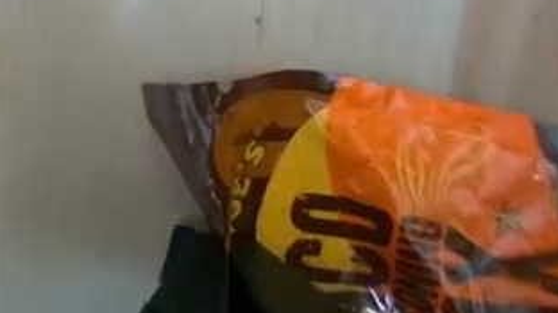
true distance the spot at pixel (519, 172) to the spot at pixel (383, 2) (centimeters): 4.2
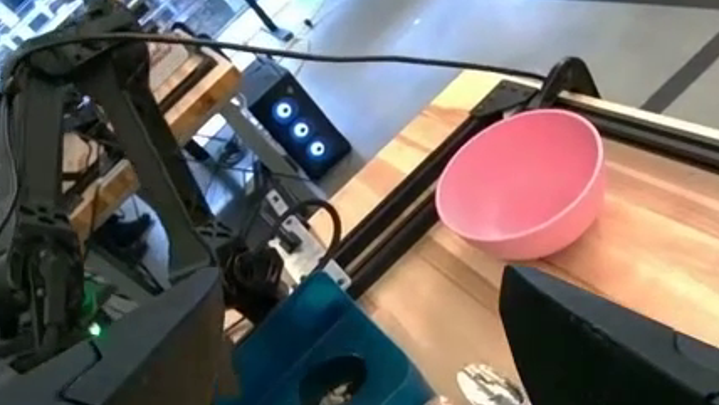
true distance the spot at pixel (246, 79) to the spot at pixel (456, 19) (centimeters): 109.2
